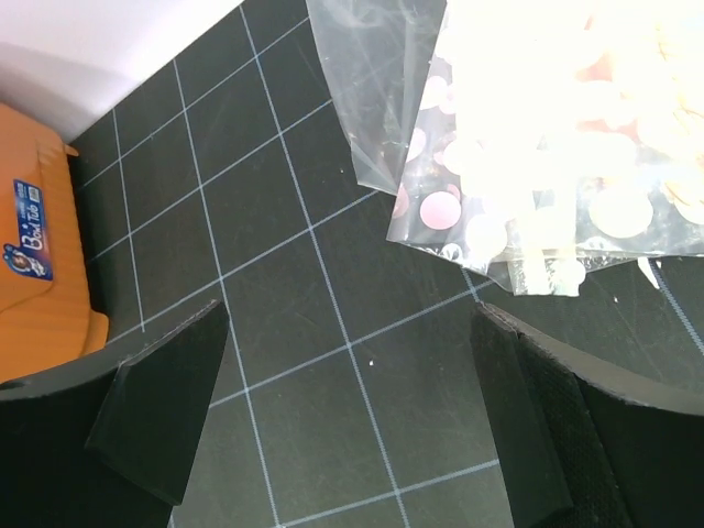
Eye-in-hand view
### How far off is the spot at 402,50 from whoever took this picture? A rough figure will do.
about 0.37 meters

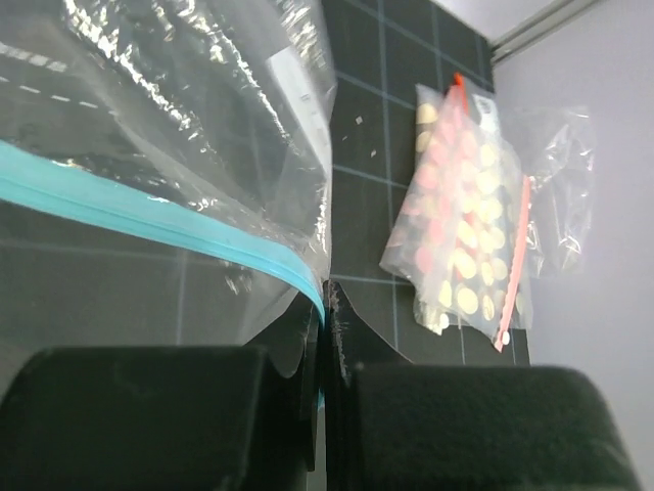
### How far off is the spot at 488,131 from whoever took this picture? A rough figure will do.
about 0.56 meters

